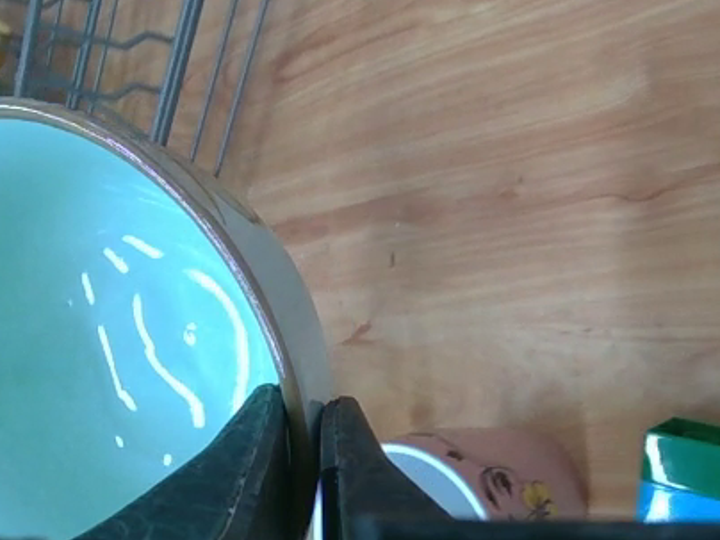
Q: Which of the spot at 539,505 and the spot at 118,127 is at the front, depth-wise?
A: the spot at 118,127
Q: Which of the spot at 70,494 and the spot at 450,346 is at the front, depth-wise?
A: the spot at 70,494
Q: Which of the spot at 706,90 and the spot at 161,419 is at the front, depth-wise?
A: the spot at 161,419
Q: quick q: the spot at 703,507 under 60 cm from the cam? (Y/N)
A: Y
